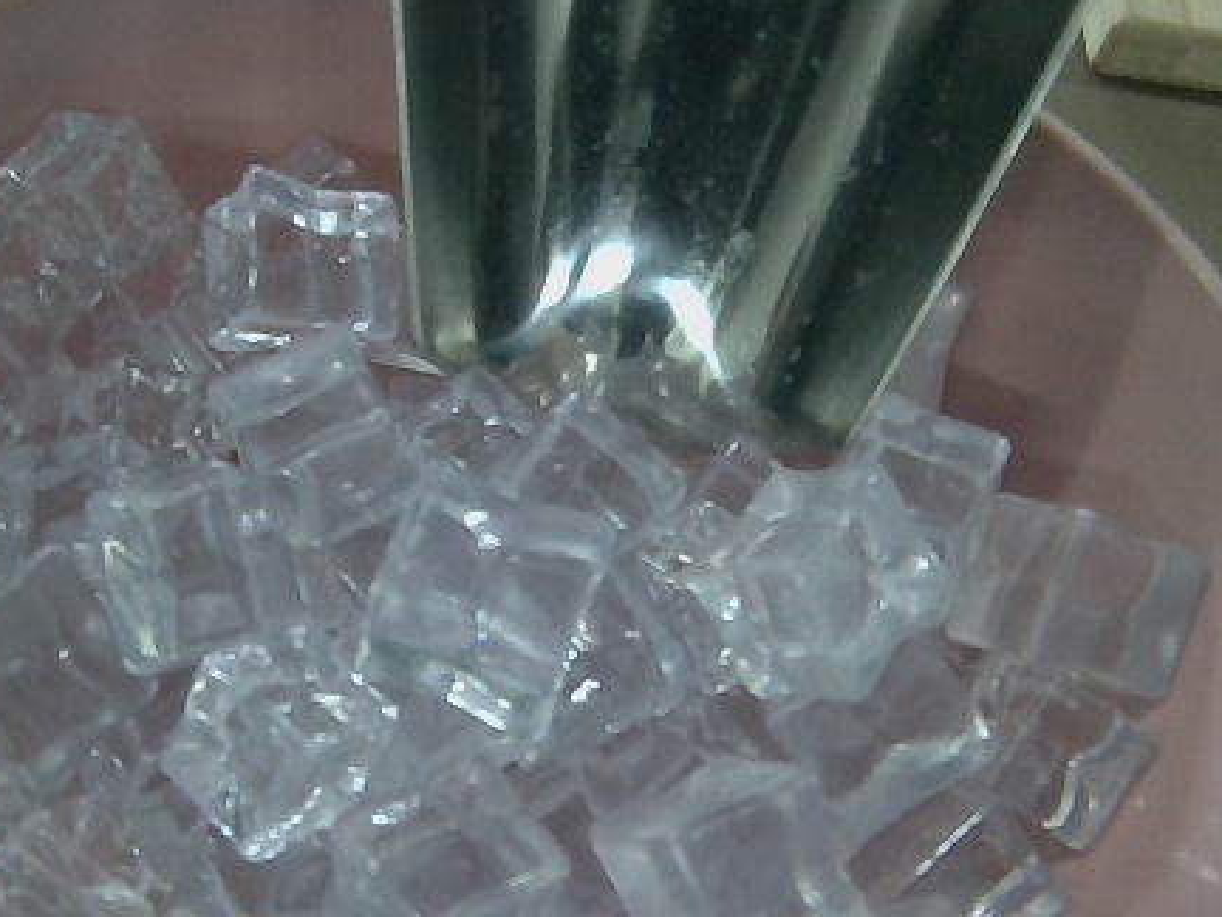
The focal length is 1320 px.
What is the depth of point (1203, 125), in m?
0.34
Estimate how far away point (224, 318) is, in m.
0.22
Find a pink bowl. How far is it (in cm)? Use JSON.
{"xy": [1149, 408], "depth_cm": 20.0}
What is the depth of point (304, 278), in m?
0.22
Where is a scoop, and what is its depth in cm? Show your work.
Position in the image: (728, 60)
Edge pixels: (403, 127), (1025, 127)
Size in pixels = 1025 - 403 = 622 px
Actual size ~ 8.4 cm
Depth = focal length * actual size / size in pixels = 1320 * 8.4 / 622 = 17.8 cm
